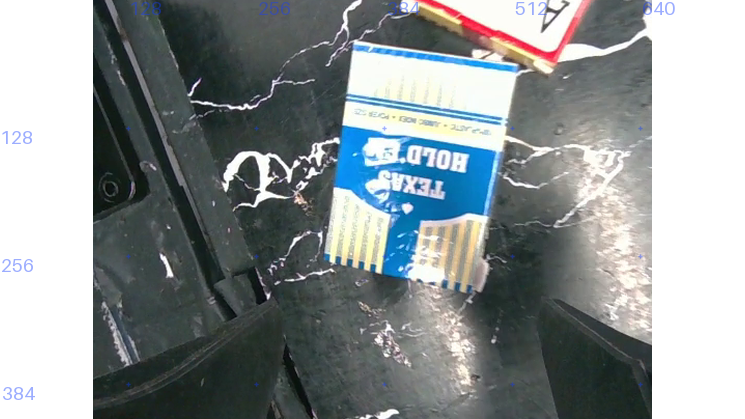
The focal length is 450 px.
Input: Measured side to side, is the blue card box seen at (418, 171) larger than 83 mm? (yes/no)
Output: no
